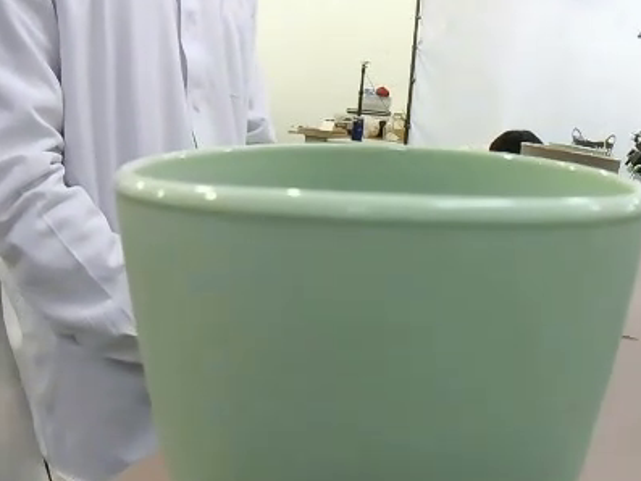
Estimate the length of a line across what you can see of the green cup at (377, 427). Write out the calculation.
Real span ≈ 5.8 cm
Edge pixels: (157, 427), (593, 427)
Span in pixels = 593 − 157 = 436 px
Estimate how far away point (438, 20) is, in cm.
320.7
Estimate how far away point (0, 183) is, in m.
0.403
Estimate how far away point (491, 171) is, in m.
0.102
